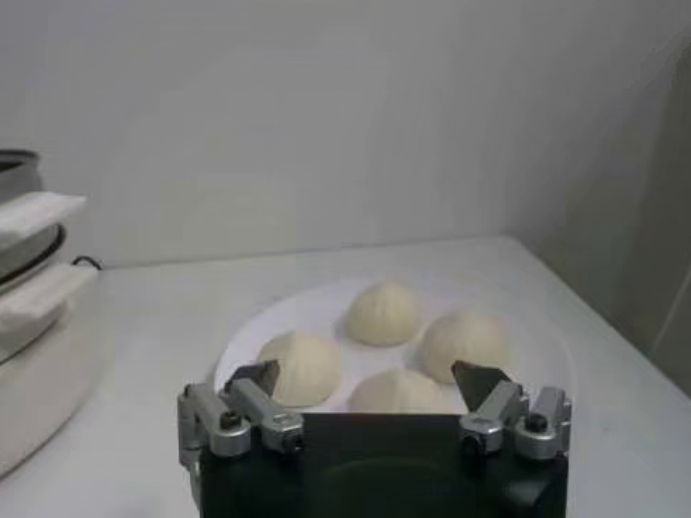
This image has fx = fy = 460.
Query: Distance, point (23, 399) to point (107, 279)? (in inches) Digits only.
Result: 13.1
Query: Please identify which of point (23, 399) and point (657, 235) is nearest the camera.
Result: point (23, 399)
Query: Give an estimate of the distance between point (338, 156) and point (23, 442). (in inches) Digits only.
Result: 19.3
Query: Is point (645, 225) more distant from the camera than 20 in? Write 1 for yes and 0 for no.
Result: 1
Query: Find the distance between point (23, 442) and the camera. (in inches) Digits only.
Result: 14.3
Query: the depth at point (107, 279)? (in inches) Digits only.
Result: 26.3
Query: Measure the straight-line distance from point (363, 193) to point (657, 235). (in inches) Digits only.
Result: 20.4
Query: Give me the range from the camera to point (338, 156). (in inches) Digits only.
Result: 26.3
